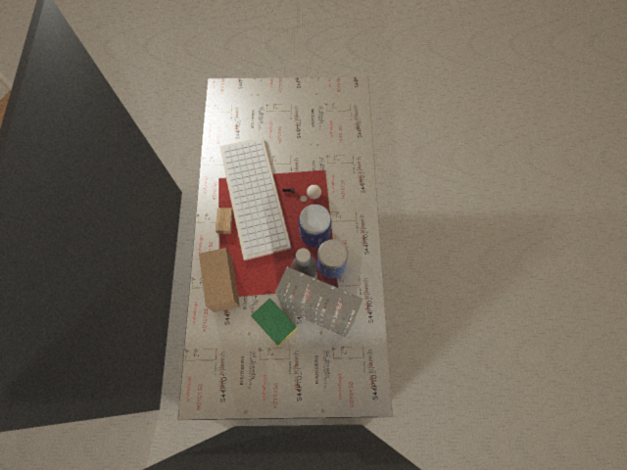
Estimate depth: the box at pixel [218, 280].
101.9 cm, roughly.

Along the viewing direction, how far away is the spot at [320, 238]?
Maybe 107.2 cm.

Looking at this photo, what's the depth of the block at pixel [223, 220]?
Around 114.4 cm.

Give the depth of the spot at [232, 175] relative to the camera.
The spot at [232, 175] sits about 119.5 cm away.

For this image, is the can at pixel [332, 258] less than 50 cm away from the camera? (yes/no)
no

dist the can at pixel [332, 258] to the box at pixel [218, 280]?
My estimate is 27.9 cm.

